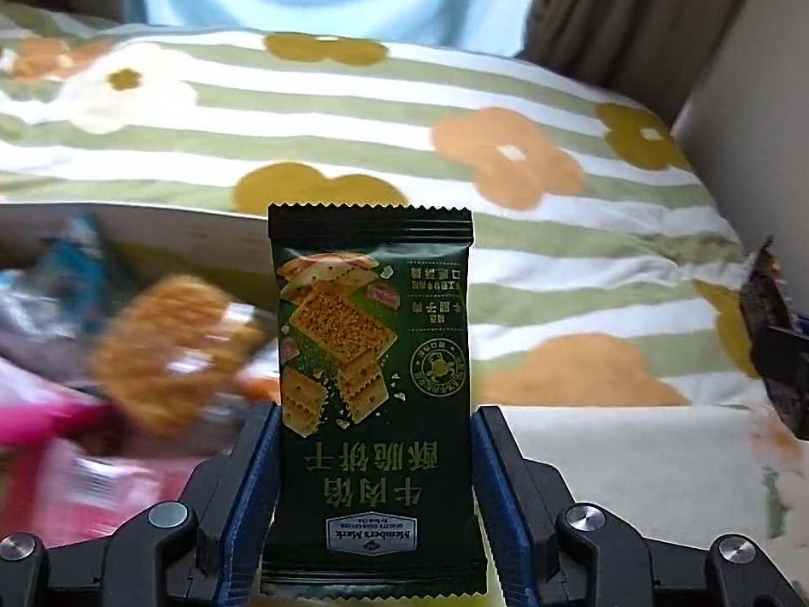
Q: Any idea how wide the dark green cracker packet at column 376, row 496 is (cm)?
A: 4.4 centimetres.
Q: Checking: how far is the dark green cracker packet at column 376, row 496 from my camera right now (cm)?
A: 11.6 centimetres.
